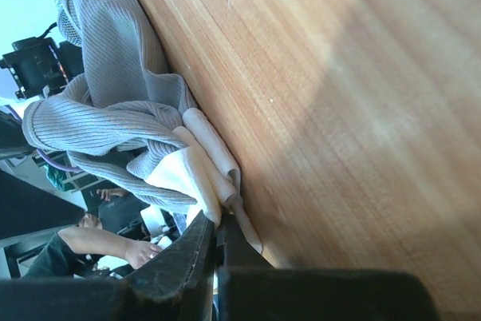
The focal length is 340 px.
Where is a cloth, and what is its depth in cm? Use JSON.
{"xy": [116, 111], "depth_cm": 14.1}
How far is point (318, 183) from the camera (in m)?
0.074
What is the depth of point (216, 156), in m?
0.128
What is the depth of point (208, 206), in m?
0.125
